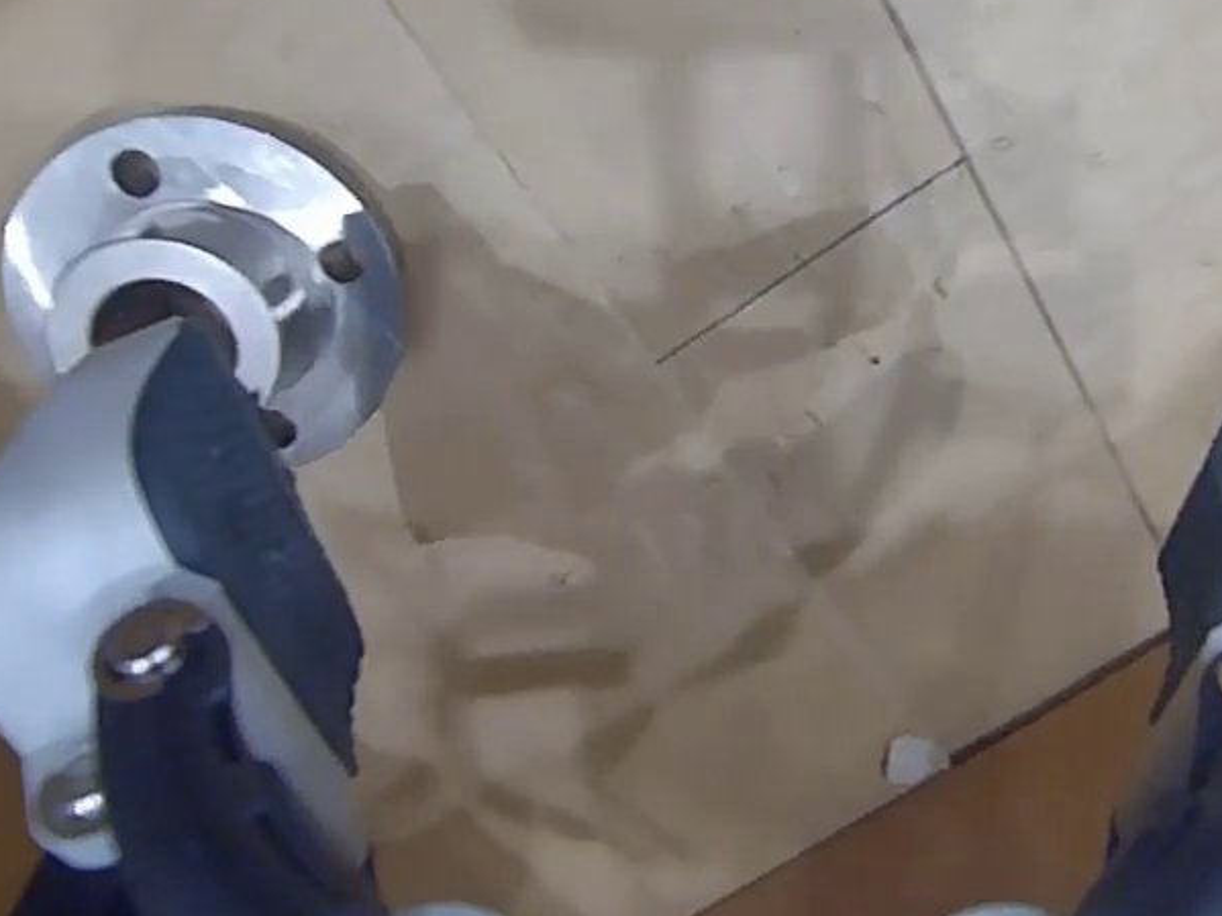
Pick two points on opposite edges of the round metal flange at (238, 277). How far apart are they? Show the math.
Physical span: about 5.6 cm
Edge pixels: (14, 204), (404, 332)
Span in the image = sqrt((404 - 14)^2 + (332 - 204)^2) = 410 px
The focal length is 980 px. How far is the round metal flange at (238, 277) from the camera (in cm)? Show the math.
Distance from the camera = focal length * physical span / span in the image = 980 * 5.6 / 410 = 13.4 cm
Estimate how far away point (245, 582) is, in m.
0.09
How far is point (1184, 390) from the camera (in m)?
0.18
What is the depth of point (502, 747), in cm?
18.7
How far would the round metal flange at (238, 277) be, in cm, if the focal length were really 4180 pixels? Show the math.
Distance from the camera = focal length * physical span / span in the image = 4180 * 5.6 / 410 = 57.1 cm
